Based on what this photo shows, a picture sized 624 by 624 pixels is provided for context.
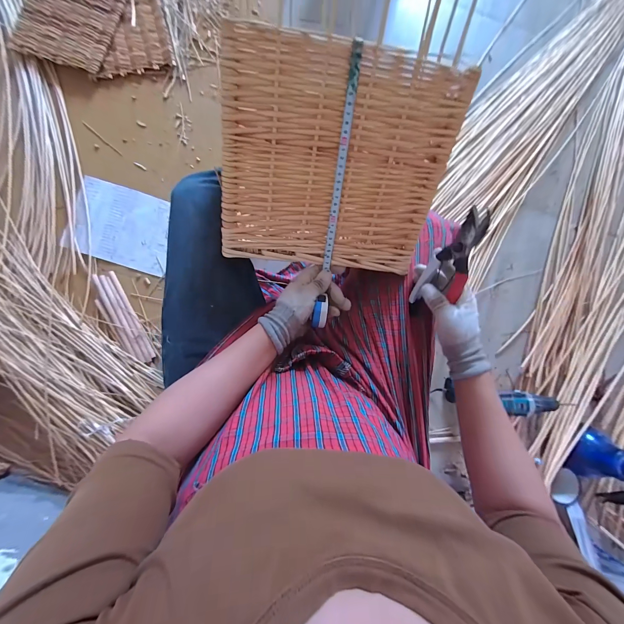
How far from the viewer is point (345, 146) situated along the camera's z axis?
0.374 metres

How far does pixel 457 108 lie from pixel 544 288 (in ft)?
2.474

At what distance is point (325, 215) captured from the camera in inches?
16.61

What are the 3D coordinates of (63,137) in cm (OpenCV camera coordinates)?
(-71.4, -50.2, 81.3)

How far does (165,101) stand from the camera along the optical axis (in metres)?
0.843

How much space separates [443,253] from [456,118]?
173 millimetres

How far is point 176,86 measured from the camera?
2.771 ft

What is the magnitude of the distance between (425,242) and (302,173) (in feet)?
0.815

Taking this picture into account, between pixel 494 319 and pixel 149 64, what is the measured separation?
4.220ft

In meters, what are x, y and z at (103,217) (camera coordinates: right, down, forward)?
(-0.598, -0.271, 0.812)

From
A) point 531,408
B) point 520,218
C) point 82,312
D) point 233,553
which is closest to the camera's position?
point 233,553

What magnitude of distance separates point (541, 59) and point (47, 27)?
4.800 ft

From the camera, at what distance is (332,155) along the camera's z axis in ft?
1.252

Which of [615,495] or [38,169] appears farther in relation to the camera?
[38,169]

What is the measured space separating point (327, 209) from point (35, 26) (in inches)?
43.55

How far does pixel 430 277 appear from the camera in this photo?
0.447 metres

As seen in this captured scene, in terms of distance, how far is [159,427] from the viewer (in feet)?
1.090

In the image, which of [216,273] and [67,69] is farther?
[67,69]

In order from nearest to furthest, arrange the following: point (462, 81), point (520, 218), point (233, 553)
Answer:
point (233, 553) < point (462, 81) < point (520, 218)

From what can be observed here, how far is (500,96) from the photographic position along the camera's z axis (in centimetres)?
87.4

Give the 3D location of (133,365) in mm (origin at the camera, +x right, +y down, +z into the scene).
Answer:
(-488, 147, 772)

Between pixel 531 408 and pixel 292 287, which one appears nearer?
pixel 292 287

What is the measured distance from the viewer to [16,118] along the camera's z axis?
0.806 meters
